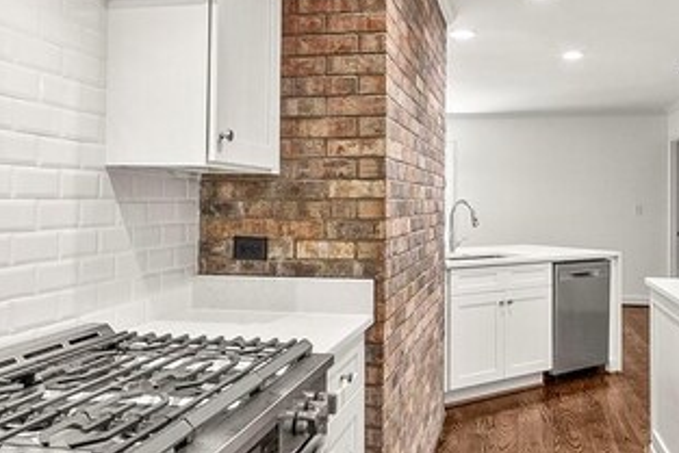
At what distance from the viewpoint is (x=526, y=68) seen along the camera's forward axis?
5.32 metres

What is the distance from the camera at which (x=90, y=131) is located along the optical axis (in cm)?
181

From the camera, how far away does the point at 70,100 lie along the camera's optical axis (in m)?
1.74

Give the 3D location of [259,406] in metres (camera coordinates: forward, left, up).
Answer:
(1.24, 0.14, -0.33)

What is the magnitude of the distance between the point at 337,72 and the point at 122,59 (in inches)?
25.3

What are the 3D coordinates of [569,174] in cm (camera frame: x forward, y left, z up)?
(794, -292, 66)

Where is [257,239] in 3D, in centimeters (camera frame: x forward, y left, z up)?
(223, 26, -4)

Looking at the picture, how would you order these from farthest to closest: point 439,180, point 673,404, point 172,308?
point 439,180 → point 673,404 → point 172,308

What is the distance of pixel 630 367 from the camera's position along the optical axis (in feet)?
16.1

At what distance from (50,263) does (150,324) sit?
0.40m

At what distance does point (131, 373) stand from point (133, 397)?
0.17m

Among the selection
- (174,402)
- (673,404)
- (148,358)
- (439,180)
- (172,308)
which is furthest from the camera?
(439,180)

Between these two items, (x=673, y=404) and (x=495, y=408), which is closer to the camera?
(x=673, y=404)

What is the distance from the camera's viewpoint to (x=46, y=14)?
5.39 ft

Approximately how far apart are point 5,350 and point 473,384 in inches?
122

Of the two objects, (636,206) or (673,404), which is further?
(636,206)

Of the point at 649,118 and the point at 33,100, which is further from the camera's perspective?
the point at 649,118

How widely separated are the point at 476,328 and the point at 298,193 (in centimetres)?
224

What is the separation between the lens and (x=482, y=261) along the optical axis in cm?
404

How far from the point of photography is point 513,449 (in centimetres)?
334

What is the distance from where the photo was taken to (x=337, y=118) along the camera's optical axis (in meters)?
2.11

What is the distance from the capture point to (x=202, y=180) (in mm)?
2308

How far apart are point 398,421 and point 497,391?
2174 millimetres
